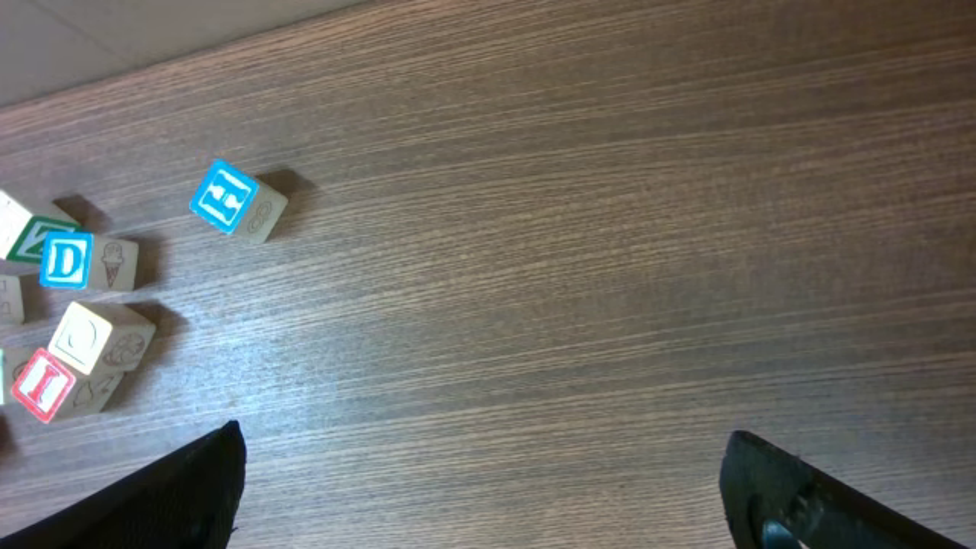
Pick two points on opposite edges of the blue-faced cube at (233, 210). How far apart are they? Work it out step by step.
Real span ≈ 3.1 cm
Edge pixels: (222, 231), (253, 178)
Apparent span = √((253 - 222)² + (231 - 178)²) = 61 px
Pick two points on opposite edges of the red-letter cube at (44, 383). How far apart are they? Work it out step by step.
Real span ≈ 2.8 cm
Edge pixels: (28, 408), (58, 362)
Apparent span = √((58 - 28)² + (408 - 362)²) = 55 px
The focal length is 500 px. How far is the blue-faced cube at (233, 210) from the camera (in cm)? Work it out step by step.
Distance from the camera = focal length × real span / apparent span = 500 × 3.1 / 61 = 25.4 cm
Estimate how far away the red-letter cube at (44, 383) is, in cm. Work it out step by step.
Distance from the camera = focal length × real span / apparent span = 500 × 2.8 / 55 = 25.5 cm
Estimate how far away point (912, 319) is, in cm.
23.1
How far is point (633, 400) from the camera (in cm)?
24.4
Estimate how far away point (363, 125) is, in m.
0.278
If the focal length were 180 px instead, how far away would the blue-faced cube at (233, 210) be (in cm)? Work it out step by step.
Distance from the camera = focal length × real span / apparent span = 180 × 3.1 / 61 = 9.1 cm
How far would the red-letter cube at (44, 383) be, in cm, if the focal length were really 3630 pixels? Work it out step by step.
Distance from the camera = focal length × real span / apparent span = 3630 × 2.8 / 55 = 184.8 cm
